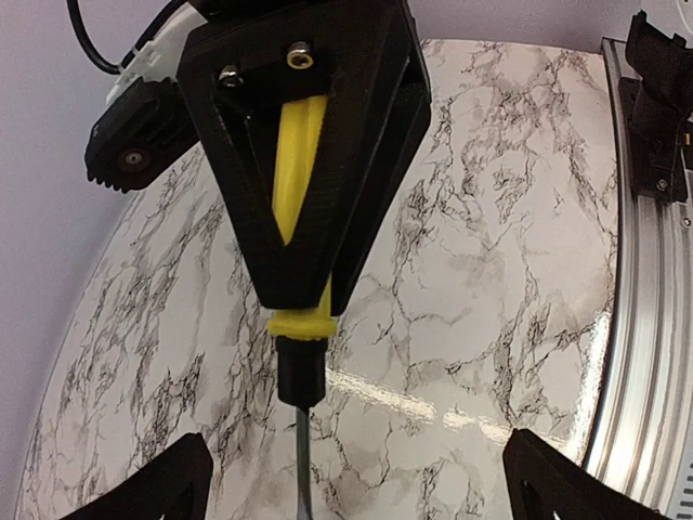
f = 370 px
[request] Along the gripper's pointing direction, would the yellow-handled screwdriver seen at column 300, row 163 lie beyond a 1.4 centimeters advance? Reply YES or NO.
[reply] YES
[request] Should the TCP slide left or right to align with the yellow-handled screwdriver seen at column 300, row 163?
[reply] Left
[request] up or down in the picture so the gripper points at the yellow-handled screwdriver seen at column 300, row 163
[reply] Up
